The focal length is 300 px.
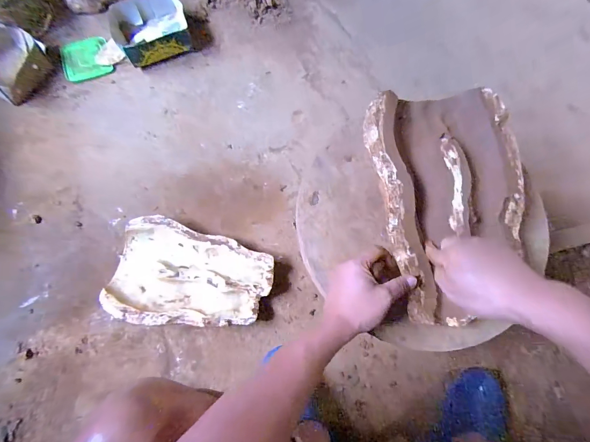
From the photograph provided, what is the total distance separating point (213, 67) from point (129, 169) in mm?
376

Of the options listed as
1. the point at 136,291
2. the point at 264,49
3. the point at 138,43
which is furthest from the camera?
the point at 264,49

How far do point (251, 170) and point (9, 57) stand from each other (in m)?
0.92

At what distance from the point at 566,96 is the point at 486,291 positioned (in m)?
0.93

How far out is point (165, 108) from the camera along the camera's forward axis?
849 mm

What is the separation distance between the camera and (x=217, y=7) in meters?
0.93

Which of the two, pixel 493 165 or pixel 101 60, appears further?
pixel 101 60

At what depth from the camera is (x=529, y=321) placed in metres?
0.29

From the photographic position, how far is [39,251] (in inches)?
29.78

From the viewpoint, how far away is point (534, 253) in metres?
0.49

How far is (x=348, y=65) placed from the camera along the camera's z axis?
2.895 ft

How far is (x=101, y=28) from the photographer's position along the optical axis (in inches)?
36.51

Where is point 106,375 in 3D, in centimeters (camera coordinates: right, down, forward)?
(-43.1, 35.3, 69.4)

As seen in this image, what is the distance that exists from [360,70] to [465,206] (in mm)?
610

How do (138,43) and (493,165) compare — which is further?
(138,43)

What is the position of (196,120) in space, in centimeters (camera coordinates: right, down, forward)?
(-27.1, -27.4, 83.5)

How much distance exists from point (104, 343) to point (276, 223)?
486 mm

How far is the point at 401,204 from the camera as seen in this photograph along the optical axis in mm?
431

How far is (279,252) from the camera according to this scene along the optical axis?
758 millimetres

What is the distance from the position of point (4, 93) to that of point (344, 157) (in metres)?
0.92

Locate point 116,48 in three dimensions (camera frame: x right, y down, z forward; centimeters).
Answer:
(-51.6, -50.0, 88.3)

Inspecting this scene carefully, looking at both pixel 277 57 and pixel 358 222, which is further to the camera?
pixel 277 57

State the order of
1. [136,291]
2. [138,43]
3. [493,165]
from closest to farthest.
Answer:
[493,165] < [136,291] < [138,43]
